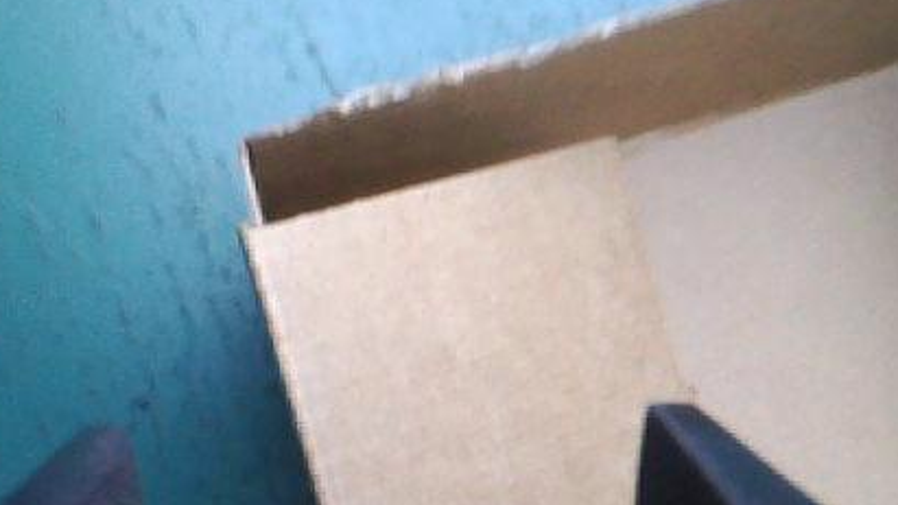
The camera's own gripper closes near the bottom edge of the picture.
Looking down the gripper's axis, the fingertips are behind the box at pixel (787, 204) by 18.6 cm.
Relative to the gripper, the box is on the right.
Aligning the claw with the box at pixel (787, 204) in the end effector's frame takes 11.6 cm right and 3.5 cm down.
